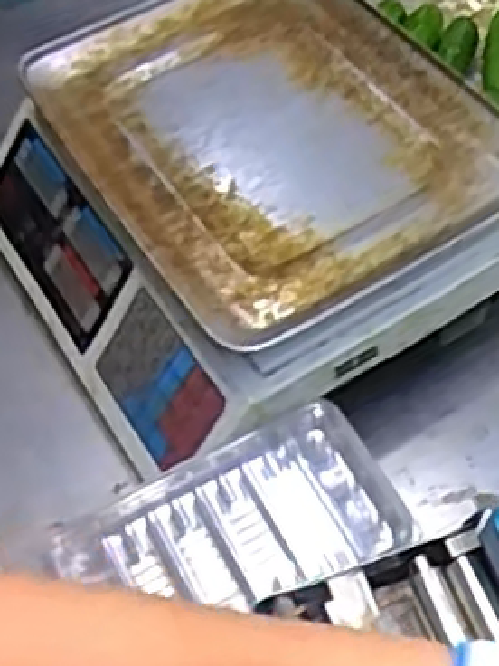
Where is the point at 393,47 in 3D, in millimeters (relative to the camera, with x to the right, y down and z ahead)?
(98, -193, 704)

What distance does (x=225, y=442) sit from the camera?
58.9cm

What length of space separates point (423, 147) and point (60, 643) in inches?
17.08

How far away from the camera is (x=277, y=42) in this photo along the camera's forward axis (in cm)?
74.6

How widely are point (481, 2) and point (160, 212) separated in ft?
1.341

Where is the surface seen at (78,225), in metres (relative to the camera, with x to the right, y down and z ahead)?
(-0.114, -0.072, 0.714)

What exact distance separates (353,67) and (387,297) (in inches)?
7.54

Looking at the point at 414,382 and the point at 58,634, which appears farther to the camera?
the point at 414,382

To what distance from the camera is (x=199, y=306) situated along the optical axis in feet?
1.978

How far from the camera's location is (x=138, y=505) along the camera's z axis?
57.7 cm

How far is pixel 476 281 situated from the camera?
0.626 meters

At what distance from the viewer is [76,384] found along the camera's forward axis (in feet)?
2.331

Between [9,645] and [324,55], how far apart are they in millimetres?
511

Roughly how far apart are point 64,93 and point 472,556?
17.59 inches

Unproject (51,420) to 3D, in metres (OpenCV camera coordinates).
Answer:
(-0.131, 0.058, 0.711)

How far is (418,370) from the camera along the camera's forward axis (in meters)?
0.682

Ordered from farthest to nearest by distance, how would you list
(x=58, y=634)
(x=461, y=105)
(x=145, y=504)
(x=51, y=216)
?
(x=51, y=216), (x=461, y=105), (x=145, y=504), (x=58, y=634)

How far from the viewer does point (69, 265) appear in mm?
725

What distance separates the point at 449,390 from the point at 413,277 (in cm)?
10.3

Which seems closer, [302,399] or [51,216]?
[302,399]

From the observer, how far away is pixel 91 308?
0.705 m

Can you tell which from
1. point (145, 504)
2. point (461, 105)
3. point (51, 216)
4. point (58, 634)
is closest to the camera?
point (58, 634)

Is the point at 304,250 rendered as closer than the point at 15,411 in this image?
Yes
